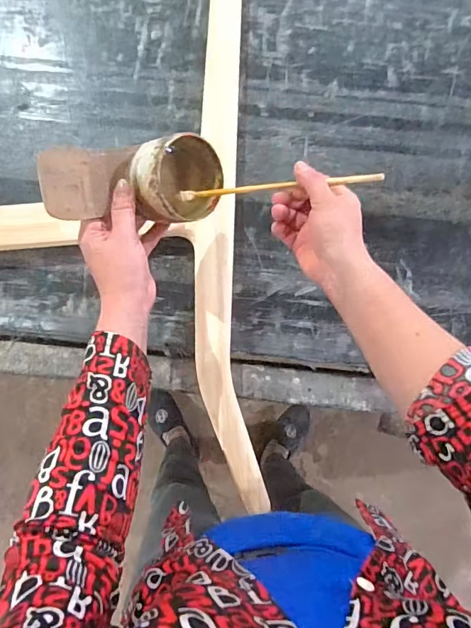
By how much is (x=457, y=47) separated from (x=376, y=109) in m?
0.128

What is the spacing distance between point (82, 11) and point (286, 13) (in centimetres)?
26.8

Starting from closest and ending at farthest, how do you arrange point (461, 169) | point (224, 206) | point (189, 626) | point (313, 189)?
point (189, 626)
point (313, 189)
point (224, 206)
point (461, 169)

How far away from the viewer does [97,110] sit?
604 millimetres

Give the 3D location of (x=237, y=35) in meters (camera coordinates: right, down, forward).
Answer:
(0.000, -0.349, 0.589)

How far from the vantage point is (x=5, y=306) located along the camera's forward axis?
575mm

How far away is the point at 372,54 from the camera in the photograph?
621mm

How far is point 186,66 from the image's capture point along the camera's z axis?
1.986 feet

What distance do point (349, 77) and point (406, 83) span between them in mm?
75

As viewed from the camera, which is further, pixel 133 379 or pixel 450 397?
pixel 133 379

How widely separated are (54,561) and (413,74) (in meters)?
0.679

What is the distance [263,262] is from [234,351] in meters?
0.123

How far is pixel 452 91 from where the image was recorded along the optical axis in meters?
0.625

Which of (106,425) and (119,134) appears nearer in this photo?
(106,425)

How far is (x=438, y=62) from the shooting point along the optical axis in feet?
2.047

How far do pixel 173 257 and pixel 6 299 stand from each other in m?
0.227

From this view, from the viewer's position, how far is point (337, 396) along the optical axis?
2.005 feet

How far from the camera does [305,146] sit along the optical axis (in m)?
0.612

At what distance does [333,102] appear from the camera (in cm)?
61.6

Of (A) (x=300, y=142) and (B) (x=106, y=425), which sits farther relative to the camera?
(A) (x=300, y=142)

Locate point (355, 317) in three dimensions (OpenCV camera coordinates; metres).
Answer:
(0.106, 0.004, 0.419)

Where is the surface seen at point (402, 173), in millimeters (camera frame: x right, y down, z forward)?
(215, -181, 619)

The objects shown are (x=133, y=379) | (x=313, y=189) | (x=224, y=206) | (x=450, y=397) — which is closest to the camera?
(x=450, y=397)
